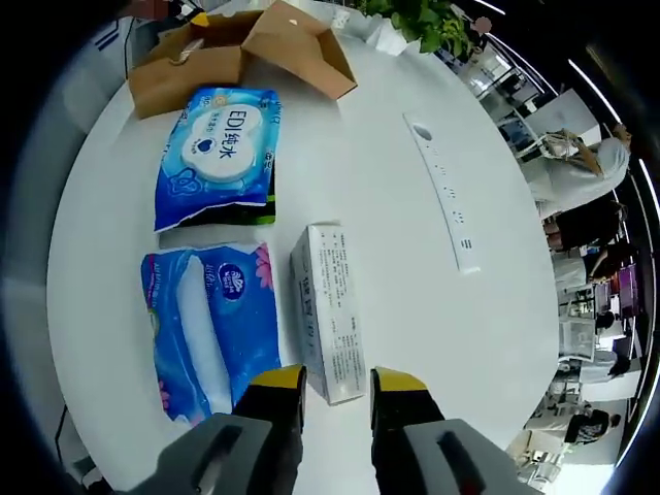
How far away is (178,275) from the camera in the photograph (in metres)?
0.105

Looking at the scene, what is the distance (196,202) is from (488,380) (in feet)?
1.432

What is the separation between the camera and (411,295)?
0.753 ft

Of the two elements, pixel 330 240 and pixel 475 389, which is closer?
pixel 330 240

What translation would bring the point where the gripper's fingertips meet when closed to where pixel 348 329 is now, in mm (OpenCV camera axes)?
(-5, -16, 4)

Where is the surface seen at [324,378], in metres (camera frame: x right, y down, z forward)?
(-0.008, 0.070, 0.122)

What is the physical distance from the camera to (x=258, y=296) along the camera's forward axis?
0.128 metres

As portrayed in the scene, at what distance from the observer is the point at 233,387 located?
97mm

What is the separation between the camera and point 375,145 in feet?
0.870

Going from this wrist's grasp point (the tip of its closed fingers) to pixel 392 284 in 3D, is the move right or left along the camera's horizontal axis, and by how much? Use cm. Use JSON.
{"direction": "right", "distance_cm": 4.6}

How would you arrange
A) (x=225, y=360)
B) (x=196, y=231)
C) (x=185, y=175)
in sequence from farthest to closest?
(x=196, y=231) > (x=185, y=175) > (x=225, y=360)

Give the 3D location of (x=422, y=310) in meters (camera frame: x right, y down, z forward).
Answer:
(0.095, 0.051, 0.230)

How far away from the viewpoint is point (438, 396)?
0.215m

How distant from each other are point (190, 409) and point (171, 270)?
9.1 centimetres

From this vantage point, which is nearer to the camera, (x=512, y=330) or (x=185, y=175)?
(x=185, y=175)

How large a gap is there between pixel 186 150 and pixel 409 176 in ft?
0.891

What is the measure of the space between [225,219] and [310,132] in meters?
0.155

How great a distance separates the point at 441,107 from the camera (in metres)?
0.400

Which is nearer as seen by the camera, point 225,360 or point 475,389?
point 225,360

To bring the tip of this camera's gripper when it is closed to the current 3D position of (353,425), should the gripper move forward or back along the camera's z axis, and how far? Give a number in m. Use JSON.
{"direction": "forward", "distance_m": 0.047}

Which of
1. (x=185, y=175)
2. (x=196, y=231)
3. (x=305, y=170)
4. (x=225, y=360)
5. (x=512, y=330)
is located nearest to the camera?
(x=225, y=360)

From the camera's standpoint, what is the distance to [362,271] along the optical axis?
0.214 meters

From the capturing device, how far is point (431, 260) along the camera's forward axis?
0.824ft

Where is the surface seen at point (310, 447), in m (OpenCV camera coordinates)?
(-0.026, 0.175, 0.155)

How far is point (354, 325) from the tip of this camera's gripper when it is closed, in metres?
0.019

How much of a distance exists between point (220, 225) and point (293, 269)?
81mm

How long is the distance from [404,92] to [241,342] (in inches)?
20.86
